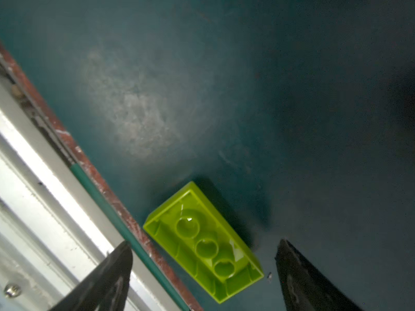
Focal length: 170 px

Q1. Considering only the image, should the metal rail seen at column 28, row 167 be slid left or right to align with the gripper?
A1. right

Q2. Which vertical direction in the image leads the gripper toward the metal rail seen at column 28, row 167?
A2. up

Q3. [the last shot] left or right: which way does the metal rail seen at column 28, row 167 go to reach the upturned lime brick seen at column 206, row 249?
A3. right

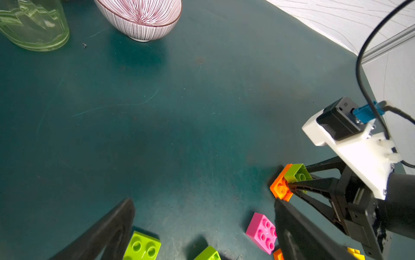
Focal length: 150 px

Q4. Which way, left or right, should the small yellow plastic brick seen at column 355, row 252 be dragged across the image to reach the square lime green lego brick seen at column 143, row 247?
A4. left

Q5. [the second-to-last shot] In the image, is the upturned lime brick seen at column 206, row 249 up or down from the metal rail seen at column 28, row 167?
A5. down

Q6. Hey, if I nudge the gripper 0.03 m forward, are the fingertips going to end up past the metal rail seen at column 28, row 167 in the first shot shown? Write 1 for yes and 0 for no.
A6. 1

